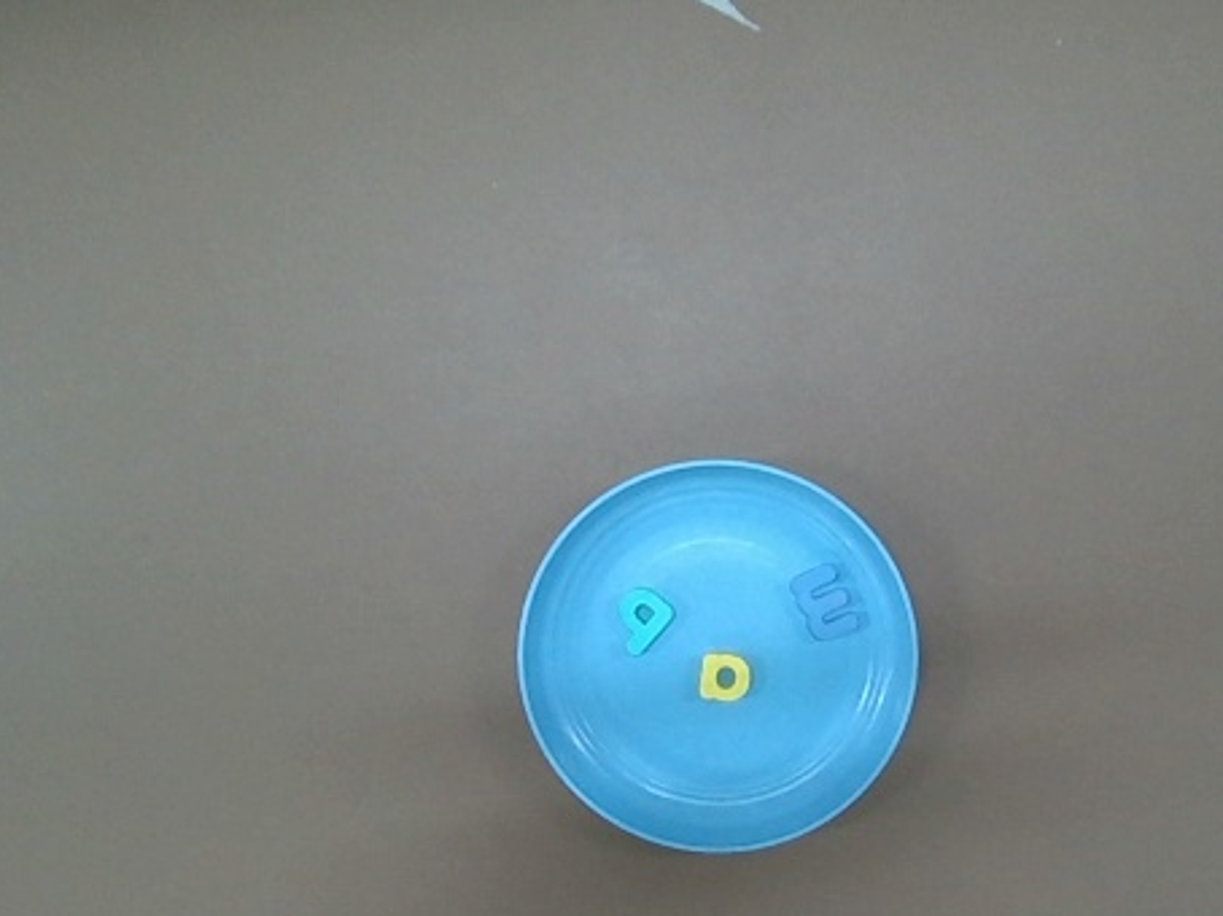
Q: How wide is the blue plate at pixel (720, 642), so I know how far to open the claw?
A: 19.7 cm
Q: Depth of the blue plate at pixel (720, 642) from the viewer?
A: 53.2 cm
